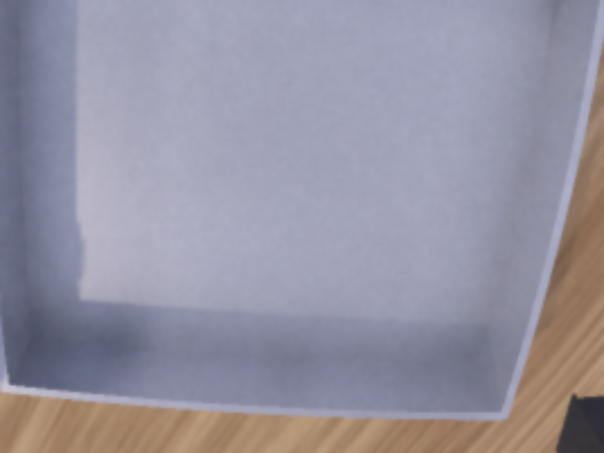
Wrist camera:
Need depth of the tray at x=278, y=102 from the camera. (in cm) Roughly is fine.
23 centimetres.
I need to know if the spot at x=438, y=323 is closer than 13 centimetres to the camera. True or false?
False.
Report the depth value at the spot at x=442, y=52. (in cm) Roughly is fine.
23 centimetres.
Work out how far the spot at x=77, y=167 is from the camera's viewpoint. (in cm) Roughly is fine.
24 centimetres.
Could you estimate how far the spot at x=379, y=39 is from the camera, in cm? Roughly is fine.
23 centimetres.
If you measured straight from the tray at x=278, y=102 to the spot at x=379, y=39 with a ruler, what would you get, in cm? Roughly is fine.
4 centimetres.
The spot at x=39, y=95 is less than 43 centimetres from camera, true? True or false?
True.
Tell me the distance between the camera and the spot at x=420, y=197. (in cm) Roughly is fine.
25 centimetres.
